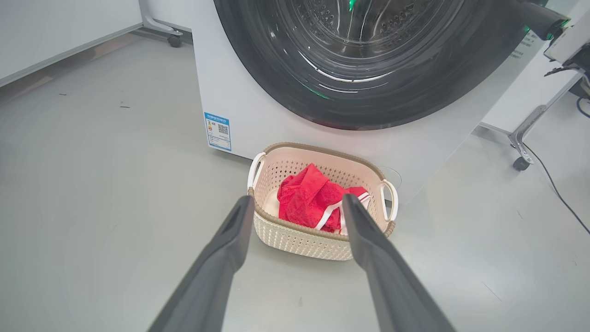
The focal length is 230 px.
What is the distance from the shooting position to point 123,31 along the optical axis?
2.883ft

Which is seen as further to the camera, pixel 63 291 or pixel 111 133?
pixel 111 133

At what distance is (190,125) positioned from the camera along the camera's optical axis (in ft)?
2.142

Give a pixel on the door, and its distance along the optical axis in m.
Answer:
[276, 87], 0.442 m

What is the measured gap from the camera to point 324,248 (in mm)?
448

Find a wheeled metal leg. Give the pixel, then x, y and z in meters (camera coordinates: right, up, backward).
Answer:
[521, 147], at (0.990, 0.135, -0.963)

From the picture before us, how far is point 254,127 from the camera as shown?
1.804 feet

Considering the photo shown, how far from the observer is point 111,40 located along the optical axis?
826mm

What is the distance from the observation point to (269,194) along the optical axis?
0.542m

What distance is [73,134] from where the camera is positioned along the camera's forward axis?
51.2 cm

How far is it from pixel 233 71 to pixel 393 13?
31.3 cm

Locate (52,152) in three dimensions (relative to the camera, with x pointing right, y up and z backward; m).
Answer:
(-0.534, 0.057, -0.469)

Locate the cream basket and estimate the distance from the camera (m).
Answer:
(299,242), 0.445 m

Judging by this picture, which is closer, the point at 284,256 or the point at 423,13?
the point at 423,13

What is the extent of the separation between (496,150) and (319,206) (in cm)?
112.0

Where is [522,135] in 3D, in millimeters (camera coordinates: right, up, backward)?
(1014, 191, -978)

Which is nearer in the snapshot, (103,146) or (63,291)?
(63,291)

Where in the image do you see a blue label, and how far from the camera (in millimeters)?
[217,131], 584 millimeters

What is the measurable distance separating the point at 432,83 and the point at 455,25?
0.288 ft

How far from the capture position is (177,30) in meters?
0.963

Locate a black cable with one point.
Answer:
(557, 193)

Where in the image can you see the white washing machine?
(258, 106)

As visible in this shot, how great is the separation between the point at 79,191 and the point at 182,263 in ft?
0.859
